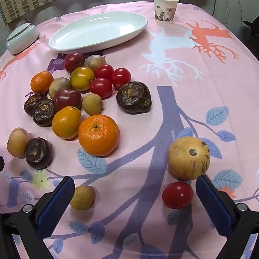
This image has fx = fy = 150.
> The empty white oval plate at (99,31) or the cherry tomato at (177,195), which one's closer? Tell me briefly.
The cherry tomato is closer to the camera.
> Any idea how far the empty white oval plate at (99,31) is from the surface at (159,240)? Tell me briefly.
It comes to 45.3 centimeters.
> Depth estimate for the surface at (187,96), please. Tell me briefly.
Approximately 20.2 centimeters.
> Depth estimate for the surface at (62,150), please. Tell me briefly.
About 17.8 centimeters from the camera.
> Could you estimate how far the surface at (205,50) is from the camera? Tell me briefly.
Somewhere near 24.9 centimeters.
